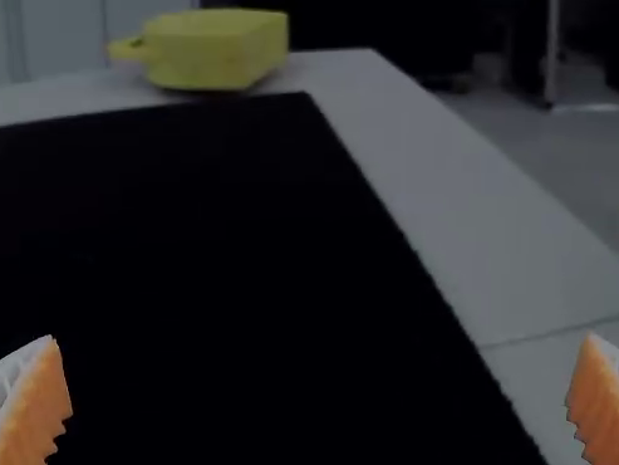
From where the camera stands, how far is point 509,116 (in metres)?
3.188

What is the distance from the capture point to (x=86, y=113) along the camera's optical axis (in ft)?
2.806

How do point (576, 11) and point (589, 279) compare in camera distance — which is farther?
point (576, 11)

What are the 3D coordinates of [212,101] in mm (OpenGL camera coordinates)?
(-126, 172, -889)

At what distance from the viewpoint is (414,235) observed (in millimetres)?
582

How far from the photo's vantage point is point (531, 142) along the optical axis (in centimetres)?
290.6

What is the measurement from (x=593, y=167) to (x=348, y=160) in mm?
2311

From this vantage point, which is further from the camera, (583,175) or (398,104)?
(583,175)

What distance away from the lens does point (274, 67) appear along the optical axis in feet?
3.228

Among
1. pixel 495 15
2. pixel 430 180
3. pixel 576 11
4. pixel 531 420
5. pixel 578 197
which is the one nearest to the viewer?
pixel 531 420

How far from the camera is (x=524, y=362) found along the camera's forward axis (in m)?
0.426

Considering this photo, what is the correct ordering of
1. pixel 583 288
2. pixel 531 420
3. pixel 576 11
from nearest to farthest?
pixel 531 420, pixel 583 288, pixel 576 11

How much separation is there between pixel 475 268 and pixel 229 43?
488 mm

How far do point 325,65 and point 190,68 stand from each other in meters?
0.255

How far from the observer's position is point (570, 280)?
51.7cm

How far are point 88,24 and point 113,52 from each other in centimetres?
253.3

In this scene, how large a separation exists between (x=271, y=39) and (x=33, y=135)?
1.211ft

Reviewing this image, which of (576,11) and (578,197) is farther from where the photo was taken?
(576,11)

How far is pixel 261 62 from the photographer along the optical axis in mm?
939

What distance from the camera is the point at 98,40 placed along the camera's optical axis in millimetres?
3271

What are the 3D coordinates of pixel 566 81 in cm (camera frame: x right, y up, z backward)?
(151.0, 89.6, -374.2)

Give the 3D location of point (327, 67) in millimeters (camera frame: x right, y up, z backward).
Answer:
(27, 258, -1062)

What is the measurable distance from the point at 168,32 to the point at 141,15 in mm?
2586
